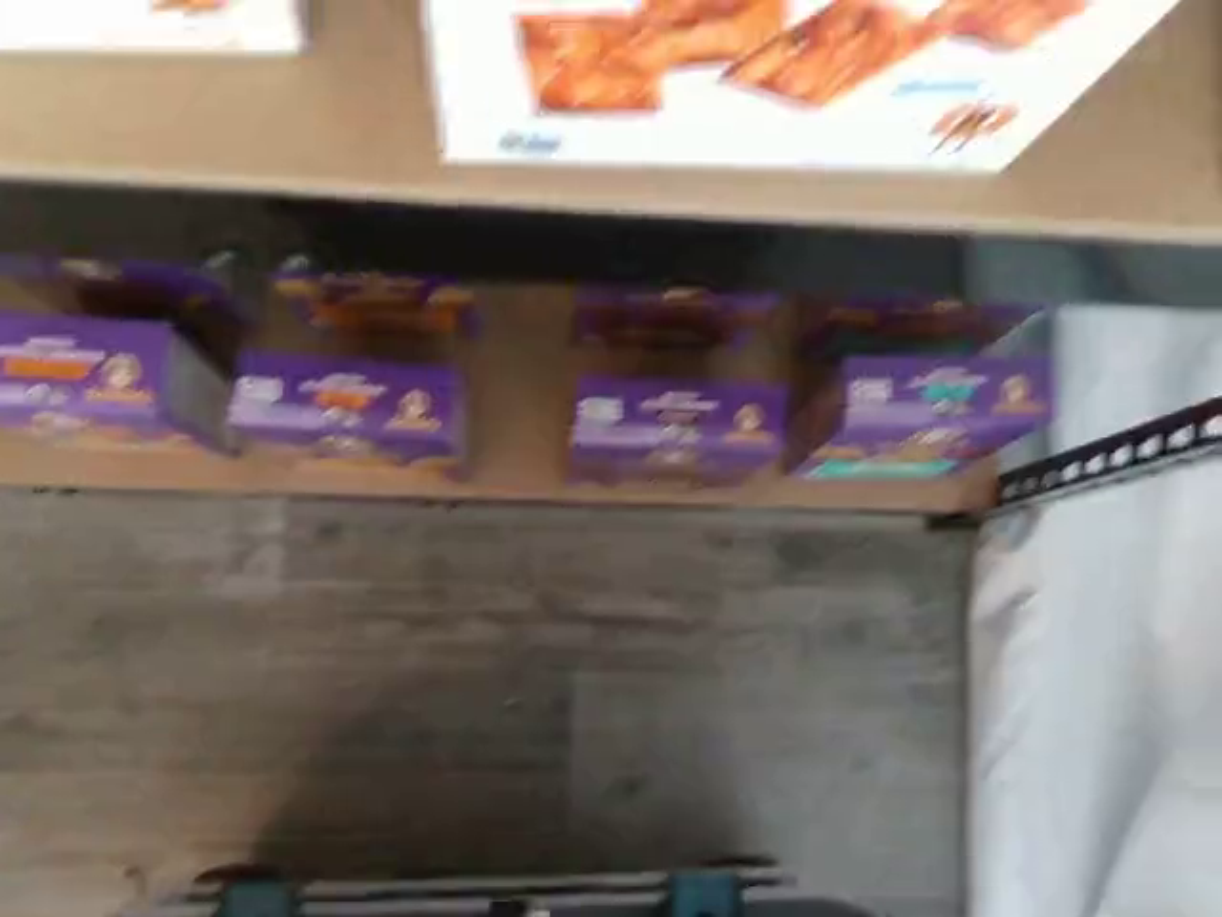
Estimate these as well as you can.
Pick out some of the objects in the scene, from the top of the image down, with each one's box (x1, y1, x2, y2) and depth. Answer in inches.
white food box: [424, 0, 1178, 172]; 9.7 in
purple box: [275, 269, 477, 336]; 34.0 in
purple box: [575, 287, 781, 350]; 34.6 in
purple box: [798, 298, 1044, 357]; 34.0 in
purple box: [0, 313, 231, 449]; 28.4 in
purple box: [229, 352, 466, 474]; 28.9 in
purple box: [787, 357, 1054, 478]; 29.8 in
purple box: [569, 376, 785, 485]; 29.2 in

